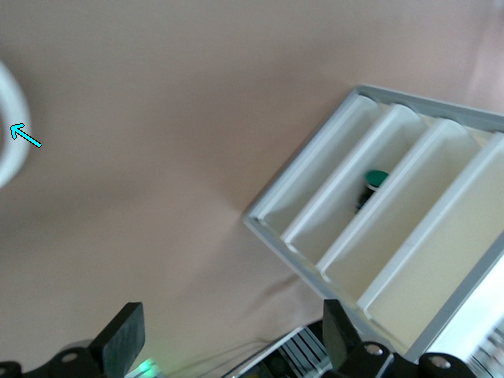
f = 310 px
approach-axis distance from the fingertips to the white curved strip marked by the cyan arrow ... 11 cm.
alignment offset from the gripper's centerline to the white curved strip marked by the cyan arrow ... Left 20 cm, up 11 cm.
